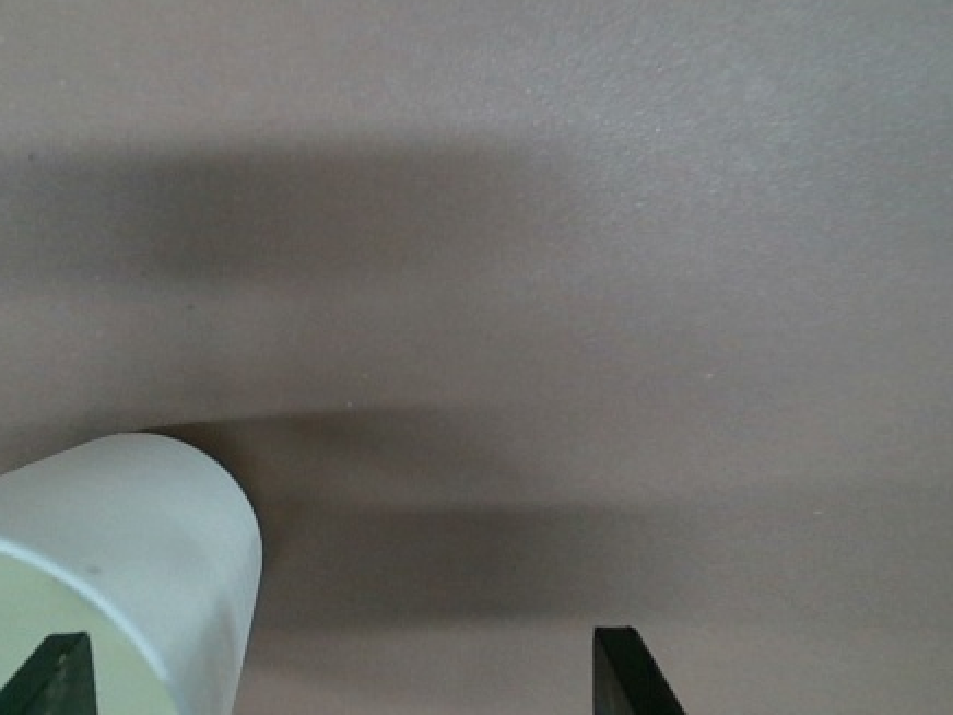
gap fingertips the thin-walled white cup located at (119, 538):
51 mm
